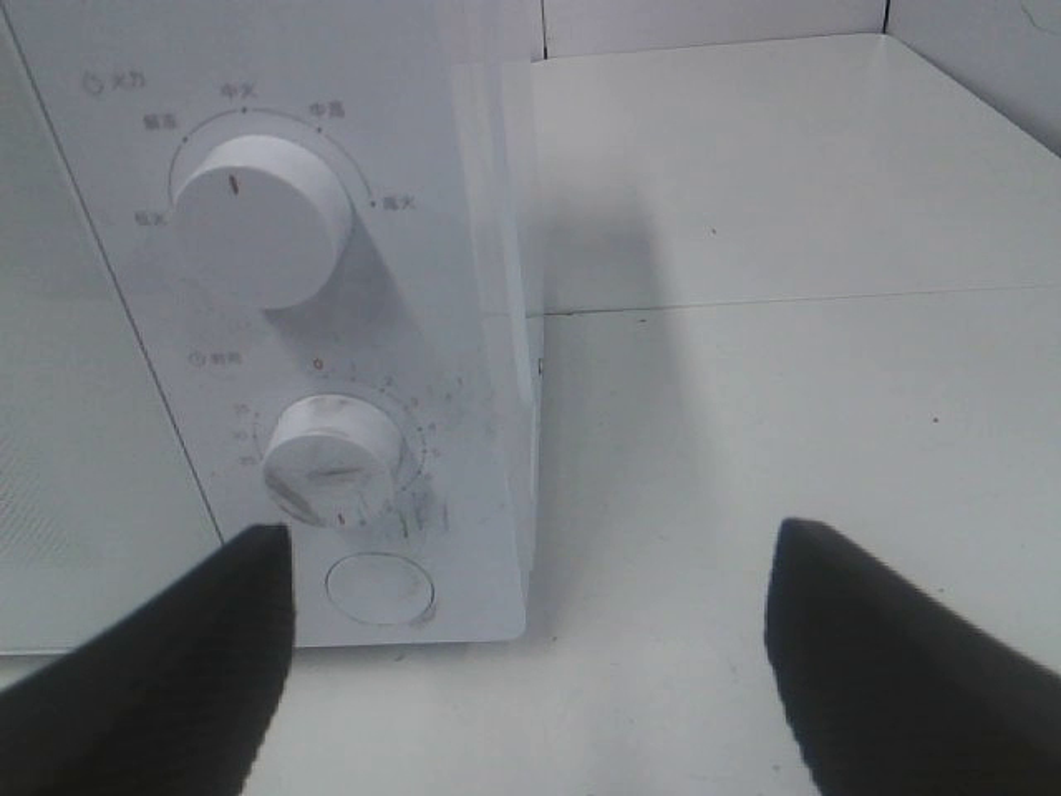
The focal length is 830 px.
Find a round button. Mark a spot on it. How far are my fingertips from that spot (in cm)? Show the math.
Where the fingertips would meet: pixel (531, 581), depth ≈ 12.0 cm
Round button: pixel (262, 214), depth ≈ 18.3 cm
Ahead = object depth − fingertip depth = 18.3 − 12.0 = 6.3 cm
Right of the fingertips ≈ -5.9 cm
Down from the fingertips ≈ -6.5 cm
Total distance = √(ahead² + right² + down²) = √(6.3² + (-5.9)² + (-6.5)²) = 10.8 cm
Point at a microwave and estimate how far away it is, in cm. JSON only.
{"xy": [271, 269], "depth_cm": 19.1}
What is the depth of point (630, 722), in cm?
27.8
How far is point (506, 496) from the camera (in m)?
0.252
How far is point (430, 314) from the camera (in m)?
0.215
